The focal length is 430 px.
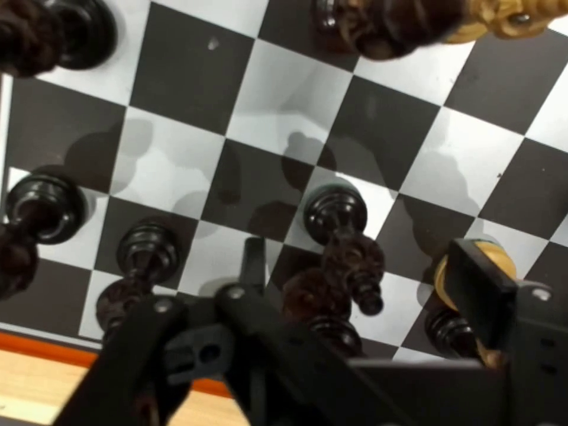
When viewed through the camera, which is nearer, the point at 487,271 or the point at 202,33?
the point at 487,271

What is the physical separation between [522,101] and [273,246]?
0.12 meters

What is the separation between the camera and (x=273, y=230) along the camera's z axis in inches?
7.73

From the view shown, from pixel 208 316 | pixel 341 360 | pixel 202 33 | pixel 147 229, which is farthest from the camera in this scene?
pixel 147 229

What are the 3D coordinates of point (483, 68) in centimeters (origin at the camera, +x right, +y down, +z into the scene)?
(7.8, -5.6, 17.0)

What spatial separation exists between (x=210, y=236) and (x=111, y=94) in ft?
0.23

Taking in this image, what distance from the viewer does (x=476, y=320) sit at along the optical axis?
0.14 meters

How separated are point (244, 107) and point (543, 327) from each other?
0.410 feet

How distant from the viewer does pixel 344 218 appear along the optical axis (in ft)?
0.59

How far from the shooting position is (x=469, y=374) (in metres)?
0.09

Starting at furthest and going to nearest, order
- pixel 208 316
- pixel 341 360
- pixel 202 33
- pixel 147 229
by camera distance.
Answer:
1. pixel 147 229
2. pixel 202 33
3. pixel 208 316
4. pixel 341 360

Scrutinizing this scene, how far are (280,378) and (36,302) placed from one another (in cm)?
16.8

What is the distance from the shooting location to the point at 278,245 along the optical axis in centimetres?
20.0

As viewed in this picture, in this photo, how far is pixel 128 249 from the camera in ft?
0.61

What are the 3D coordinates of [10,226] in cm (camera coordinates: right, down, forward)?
(-9.1, 0.5, 14.5)

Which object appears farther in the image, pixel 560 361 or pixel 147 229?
pixel 147 229

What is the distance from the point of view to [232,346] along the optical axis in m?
0.12

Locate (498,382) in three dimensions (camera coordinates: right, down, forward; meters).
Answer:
(0.044, 0.035, 0.090)

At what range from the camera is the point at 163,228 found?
0.626 feet

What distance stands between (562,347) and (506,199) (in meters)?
0.12

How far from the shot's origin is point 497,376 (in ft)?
0.30

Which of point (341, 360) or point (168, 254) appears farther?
point (168, 254)

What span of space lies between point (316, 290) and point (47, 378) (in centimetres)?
17.6
